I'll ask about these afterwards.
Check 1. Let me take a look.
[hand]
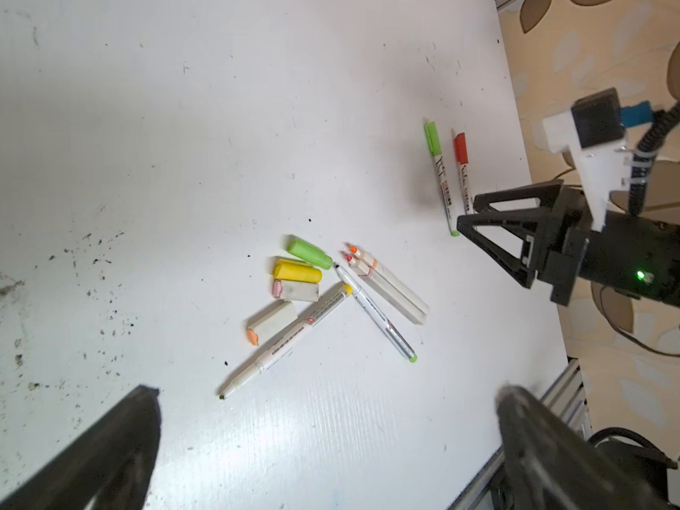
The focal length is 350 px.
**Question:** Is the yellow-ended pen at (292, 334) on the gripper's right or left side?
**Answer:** Left

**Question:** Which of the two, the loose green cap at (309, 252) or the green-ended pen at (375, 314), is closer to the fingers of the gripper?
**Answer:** The loose green cap

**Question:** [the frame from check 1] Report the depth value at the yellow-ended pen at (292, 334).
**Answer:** 25.7cm

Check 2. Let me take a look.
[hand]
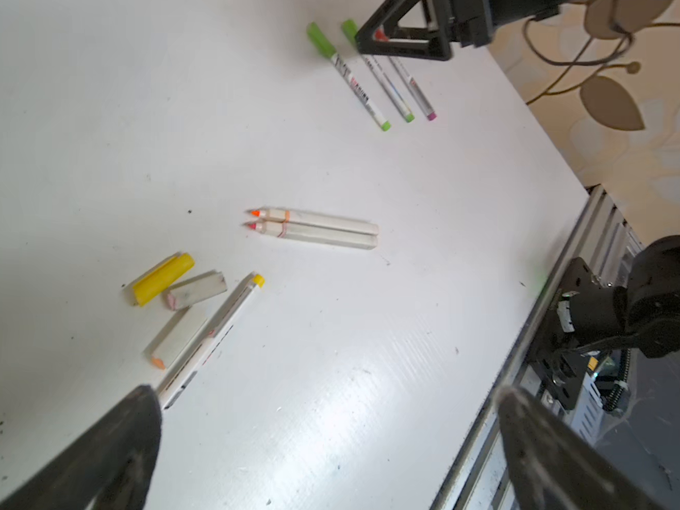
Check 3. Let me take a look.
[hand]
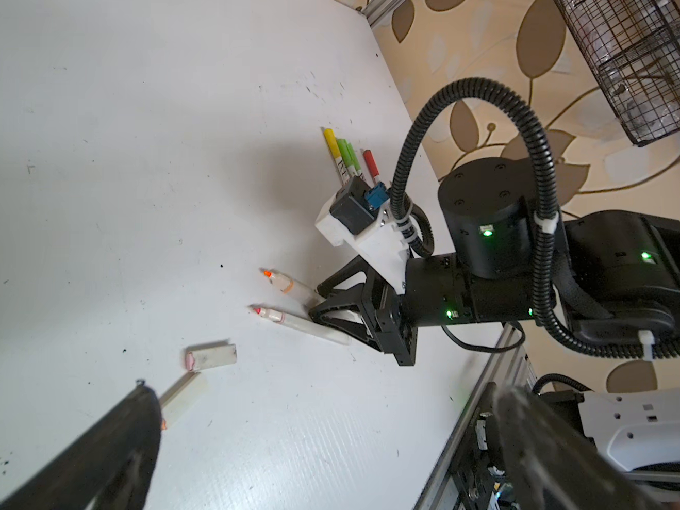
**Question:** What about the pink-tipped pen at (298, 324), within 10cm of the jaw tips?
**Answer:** Nope

